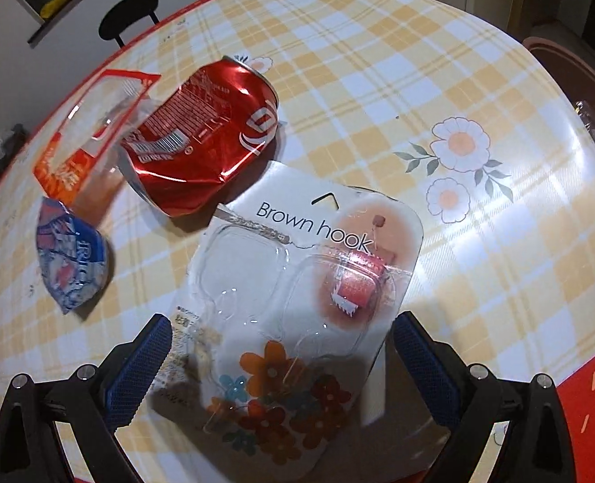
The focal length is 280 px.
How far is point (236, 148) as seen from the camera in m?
0.144

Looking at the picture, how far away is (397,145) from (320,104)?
63 millimetres

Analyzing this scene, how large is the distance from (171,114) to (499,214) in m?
0.219

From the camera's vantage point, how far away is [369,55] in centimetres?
17.9

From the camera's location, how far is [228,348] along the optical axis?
0.140 m

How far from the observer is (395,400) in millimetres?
113

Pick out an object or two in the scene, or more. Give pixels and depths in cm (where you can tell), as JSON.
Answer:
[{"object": "crushed red aluminium drink can", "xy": [210, 140], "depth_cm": 14.7}, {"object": "yellow-and-white checked floral tablecloth", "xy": [437, 73], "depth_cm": 15.0}, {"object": "crumpled blue-and-white foil wrapper", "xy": [72, 264], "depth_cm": 15.2}, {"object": "orange-and-clear torn plastic packet", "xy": [81, 140]}]

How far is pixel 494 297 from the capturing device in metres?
0.114

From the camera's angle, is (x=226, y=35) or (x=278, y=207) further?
(x=226, y=35)

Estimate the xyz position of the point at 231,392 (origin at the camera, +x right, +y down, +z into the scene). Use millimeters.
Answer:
(-35, 83, 131)

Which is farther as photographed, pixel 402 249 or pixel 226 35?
pixel 226 35

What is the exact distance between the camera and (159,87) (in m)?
0.239

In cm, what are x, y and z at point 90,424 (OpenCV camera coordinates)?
(-4.9, 4.5, 4.1)

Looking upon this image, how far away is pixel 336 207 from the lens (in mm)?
150

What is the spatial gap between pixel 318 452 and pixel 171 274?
139 mm

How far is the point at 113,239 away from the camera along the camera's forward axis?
0.186 meters

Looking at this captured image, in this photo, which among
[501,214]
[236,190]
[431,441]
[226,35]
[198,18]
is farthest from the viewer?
[198,18]

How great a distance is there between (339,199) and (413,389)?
0.359 ft
